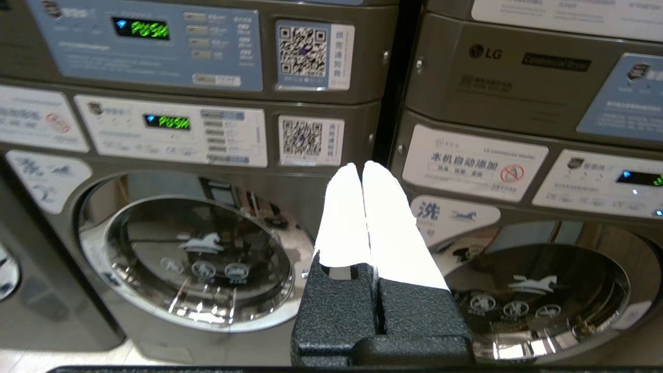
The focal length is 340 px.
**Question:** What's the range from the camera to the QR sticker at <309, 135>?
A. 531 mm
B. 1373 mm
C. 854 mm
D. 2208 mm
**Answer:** A

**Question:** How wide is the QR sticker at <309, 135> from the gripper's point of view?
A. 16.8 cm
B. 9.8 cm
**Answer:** B

